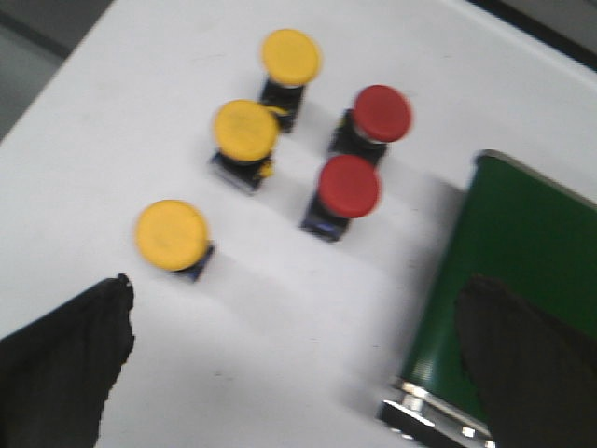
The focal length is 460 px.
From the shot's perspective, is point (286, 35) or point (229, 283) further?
point (229, 283)

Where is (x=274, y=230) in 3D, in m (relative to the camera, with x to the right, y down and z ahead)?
(-0.017, 0.019, 0.323)

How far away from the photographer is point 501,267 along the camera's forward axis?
10.56 inches

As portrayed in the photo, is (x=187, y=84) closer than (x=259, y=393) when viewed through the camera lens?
No

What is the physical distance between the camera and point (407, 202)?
345 mm

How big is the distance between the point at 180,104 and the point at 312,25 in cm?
12.7

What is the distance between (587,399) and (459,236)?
21.2 centimetres

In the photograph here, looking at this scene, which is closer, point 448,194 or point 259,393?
point 259,393

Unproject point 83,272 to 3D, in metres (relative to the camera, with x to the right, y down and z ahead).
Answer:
(-0.138, 0.044, 0.294)

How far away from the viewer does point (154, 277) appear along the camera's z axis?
0.301 metres

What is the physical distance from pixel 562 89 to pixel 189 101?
315 millimetres

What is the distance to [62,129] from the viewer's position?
316mm

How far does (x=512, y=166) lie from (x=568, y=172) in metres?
0.122

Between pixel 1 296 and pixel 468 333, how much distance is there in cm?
28.5

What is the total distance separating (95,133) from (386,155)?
212mm

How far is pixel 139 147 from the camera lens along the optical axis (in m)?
0.322

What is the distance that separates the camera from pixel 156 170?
12.59 inches

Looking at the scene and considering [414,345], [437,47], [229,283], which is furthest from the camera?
[437,47]

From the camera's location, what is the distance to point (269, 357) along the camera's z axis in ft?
0.981

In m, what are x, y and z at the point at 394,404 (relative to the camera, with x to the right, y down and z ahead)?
(0.050, 0.105, 0.241)

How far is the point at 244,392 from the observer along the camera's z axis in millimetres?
291

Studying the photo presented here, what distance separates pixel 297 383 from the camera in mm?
298

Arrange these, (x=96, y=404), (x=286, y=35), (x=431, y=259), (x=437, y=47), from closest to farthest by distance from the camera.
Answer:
(x=96, y=404)
(x=286, y=35)
(x=431, y=259)
(x=437, y=47)
